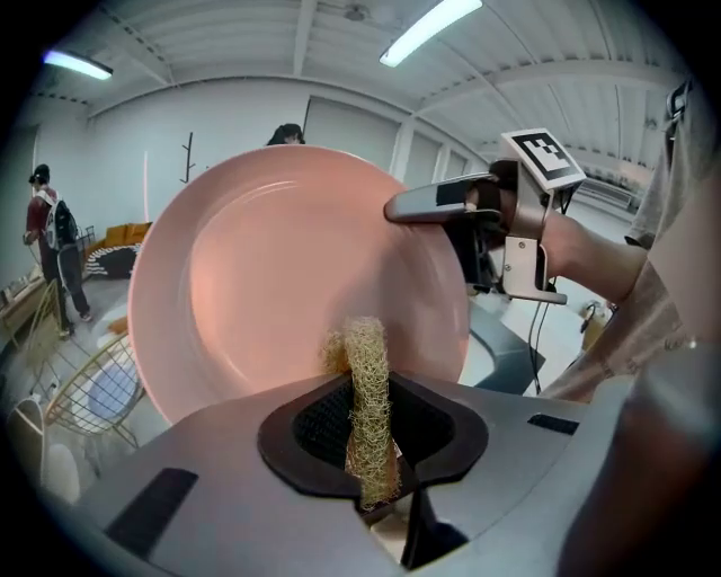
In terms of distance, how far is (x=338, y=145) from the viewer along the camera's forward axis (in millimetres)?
2229

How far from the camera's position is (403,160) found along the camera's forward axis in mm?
2606

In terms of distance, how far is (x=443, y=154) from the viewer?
2.771 m

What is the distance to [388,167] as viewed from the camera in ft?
8.849

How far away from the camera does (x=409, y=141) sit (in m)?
2.442
